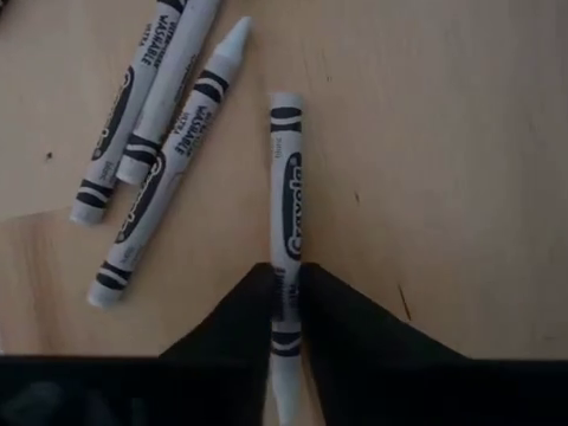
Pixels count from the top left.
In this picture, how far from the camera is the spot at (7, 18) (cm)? 11.1
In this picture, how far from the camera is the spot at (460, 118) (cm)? 11.0
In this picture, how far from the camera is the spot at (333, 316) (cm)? 7.9
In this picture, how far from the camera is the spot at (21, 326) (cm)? 11.1
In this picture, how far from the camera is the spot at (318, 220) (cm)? 11.0
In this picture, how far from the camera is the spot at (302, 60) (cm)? 11.0
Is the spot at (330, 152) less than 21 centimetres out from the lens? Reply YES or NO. YES.
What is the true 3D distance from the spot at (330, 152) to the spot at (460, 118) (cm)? 3.7
